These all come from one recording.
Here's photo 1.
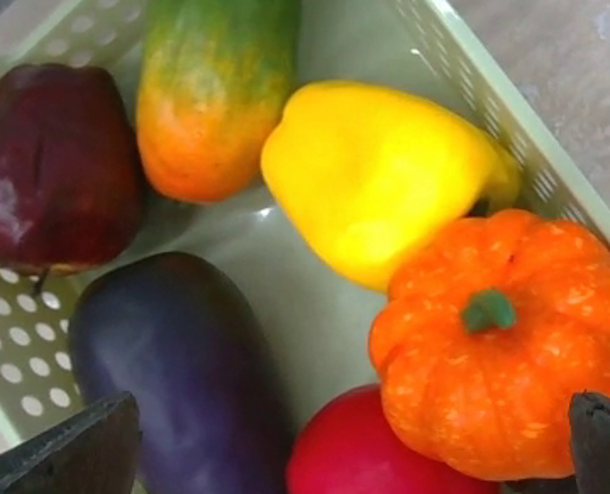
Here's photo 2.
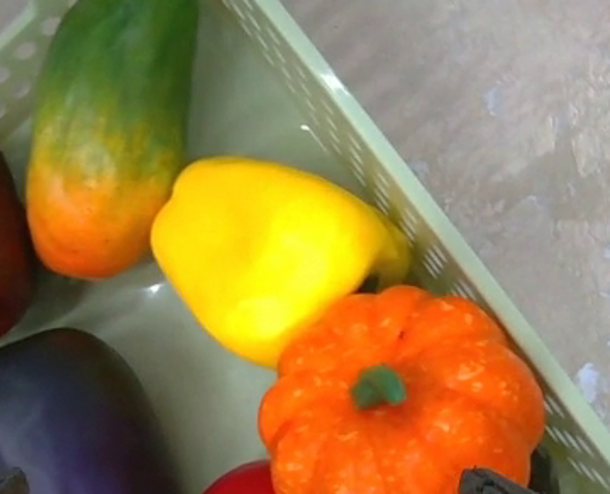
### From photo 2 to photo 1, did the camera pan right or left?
left

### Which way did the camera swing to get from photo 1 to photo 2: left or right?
right

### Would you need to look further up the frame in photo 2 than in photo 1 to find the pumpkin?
no

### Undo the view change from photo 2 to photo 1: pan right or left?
right

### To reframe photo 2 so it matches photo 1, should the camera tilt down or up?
down

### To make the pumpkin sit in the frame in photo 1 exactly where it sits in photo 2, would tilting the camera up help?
yes

